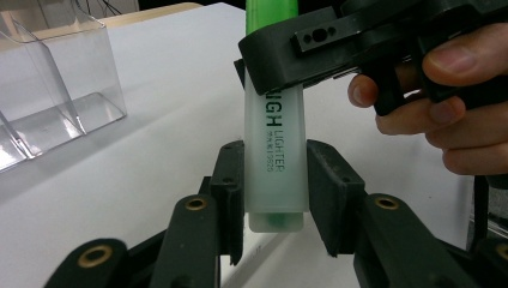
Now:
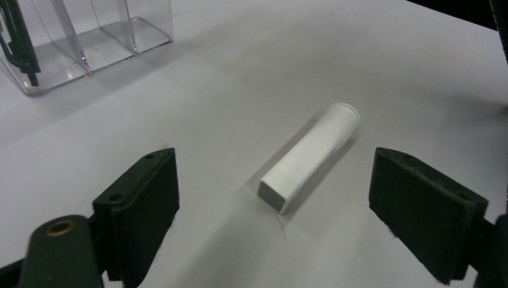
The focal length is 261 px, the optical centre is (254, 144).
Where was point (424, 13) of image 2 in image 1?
hidden
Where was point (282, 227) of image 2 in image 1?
out of view
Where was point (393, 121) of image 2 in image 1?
hidden
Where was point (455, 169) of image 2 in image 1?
hidden
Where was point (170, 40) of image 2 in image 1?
[124, 115]
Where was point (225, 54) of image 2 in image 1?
[177, 128]
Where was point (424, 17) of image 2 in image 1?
hidden
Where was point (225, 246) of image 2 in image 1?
out of view
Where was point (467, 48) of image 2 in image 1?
hidden
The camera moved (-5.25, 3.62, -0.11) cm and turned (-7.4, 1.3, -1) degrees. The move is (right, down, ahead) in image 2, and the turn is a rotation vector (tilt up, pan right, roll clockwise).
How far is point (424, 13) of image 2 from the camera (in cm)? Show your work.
Match in image 1: hidden, so can't triangulate
Depth ≈ 39.1 cm
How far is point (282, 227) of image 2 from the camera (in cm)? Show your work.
Match in image 1: out of view, so can't triangulate
Depth ≈ 14.7 cm
